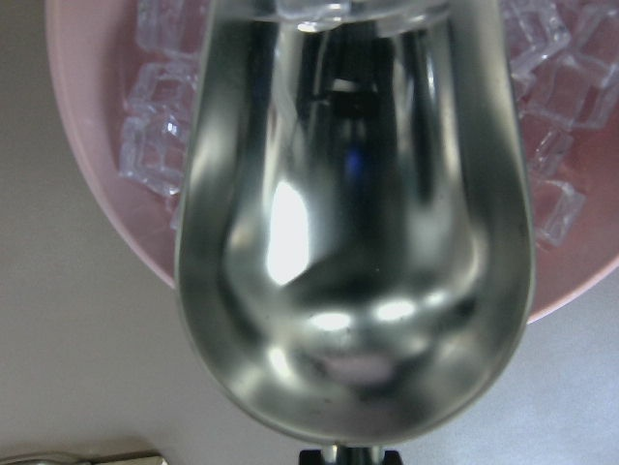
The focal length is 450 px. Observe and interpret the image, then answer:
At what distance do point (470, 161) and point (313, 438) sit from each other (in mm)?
92

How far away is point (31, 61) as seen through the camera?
0.725 feet

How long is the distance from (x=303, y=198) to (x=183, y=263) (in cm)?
4.0

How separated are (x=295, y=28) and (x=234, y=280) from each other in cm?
7.5

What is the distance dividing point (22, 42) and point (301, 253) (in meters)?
0.188

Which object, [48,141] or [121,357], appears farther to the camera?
[121,357]

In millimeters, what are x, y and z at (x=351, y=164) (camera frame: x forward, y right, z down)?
(135, 12, -20)

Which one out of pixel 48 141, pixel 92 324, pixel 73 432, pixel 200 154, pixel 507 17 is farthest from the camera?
pixel 73 432

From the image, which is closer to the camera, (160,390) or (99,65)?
(99,65)

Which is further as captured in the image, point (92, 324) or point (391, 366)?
point (92, 324)

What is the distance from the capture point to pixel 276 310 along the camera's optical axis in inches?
5.32

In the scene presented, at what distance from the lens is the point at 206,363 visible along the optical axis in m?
0.129

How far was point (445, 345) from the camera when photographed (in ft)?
0.437

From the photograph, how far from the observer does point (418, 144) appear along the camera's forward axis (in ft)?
0.436

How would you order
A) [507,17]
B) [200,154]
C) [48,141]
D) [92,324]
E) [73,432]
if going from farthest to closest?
[73,432] > [92,324] > [48,141] > [507,17] > [200,154]

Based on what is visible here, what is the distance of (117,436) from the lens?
1.177 feet

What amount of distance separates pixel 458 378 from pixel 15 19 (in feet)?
0.811

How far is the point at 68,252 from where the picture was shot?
0.276 m

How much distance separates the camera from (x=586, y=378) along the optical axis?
324 millimetres

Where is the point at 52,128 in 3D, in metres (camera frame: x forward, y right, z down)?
(0.238, -0.137, -0.055)

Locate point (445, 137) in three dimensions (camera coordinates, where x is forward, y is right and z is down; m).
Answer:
(0.131, 0.039, -0.028)

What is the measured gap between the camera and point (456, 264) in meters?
0.133

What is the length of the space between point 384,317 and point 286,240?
0.037 meters
